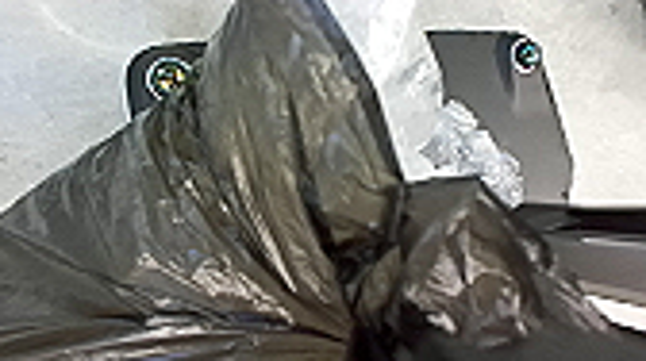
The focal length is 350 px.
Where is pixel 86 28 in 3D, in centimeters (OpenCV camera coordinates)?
(-43.9, -28.3, 64.6)

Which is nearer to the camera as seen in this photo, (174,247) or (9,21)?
(174,247)

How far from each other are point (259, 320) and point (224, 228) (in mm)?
35

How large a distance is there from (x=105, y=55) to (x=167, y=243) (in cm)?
67.6

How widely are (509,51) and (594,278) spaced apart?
457mm

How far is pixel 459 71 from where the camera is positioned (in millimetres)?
533

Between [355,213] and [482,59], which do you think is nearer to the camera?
[355,213]

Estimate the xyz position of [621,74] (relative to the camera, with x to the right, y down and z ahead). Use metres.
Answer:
(0.918, -0.327, 1.072)

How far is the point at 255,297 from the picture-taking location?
0.399 ft

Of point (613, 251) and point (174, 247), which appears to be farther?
point (613, 251)

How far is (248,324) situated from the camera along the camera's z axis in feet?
0.403

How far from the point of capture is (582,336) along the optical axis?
88mm

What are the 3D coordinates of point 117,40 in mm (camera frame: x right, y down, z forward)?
(-389, -267, 659)

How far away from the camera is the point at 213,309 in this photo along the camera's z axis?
126 mm

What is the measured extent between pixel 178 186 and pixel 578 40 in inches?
49.63

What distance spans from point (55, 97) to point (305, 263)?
0.711 meters

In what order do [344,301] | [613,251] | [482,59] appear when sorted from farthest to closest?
[482,59]
[613,251]
[344,301]

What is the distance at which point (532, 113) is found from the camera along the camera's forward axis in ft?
1.806

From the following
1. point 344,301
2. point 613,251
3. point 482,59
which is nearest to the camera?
point 344,301

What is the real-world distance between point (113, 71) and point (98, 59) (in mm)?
33

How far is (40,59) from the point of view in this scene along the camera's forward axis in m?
0.621

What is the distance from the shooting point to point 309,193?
0.121m

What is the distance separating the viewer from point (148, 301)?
0.431 ft
